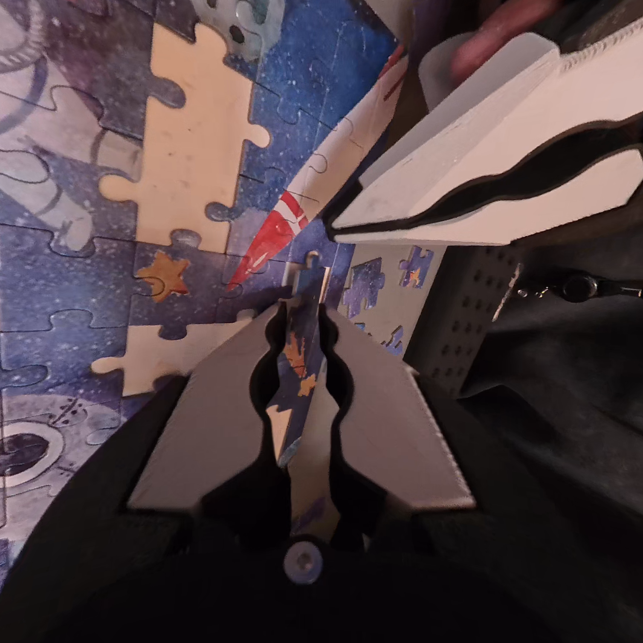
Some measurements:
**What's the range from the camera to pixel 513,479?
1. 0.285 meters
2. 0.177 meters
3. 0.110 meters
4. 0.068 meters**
4

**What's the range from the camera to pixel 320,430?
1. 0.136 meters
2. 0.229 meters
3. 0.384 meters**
2

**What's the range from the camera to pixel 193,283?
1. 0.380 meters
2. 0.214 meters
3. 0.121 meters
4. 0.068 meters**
3

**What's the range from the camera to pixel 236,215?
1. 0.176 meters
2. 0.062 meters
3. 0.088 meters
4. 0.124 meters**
4

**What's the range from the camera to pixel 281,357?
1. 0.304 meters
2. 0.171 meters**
2

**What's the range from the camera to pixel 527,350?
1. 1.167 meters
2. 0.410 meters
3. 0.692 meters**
2

